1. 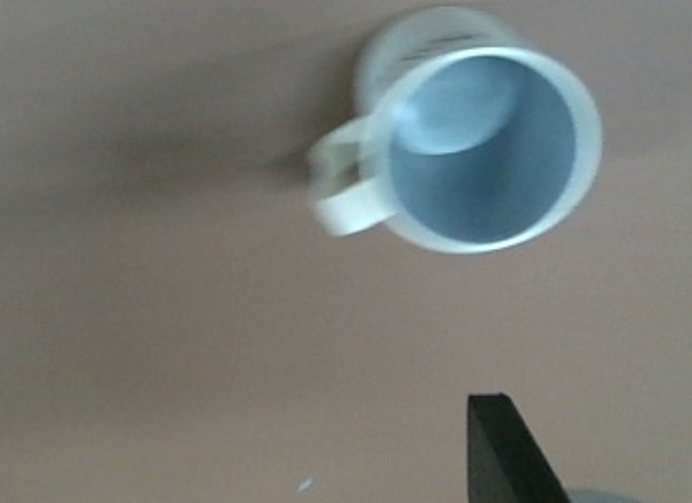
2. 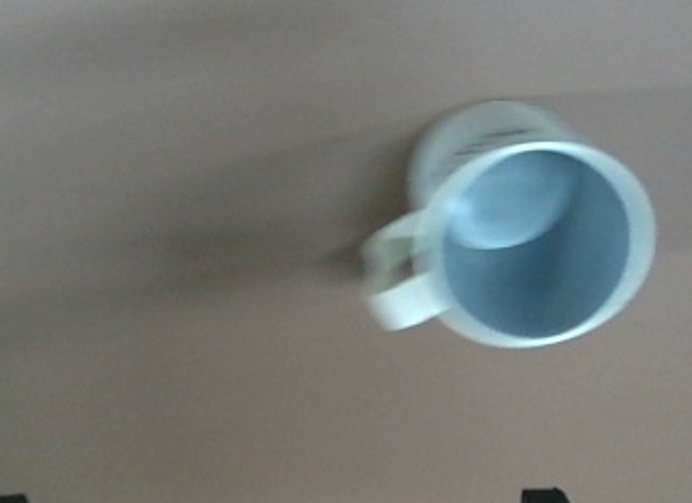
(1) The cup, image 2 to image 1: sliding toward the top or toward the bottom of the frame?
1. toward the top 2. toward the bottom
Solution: 1
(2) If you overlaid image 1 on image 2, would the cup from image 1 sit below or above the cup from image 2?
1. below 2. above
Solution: 2
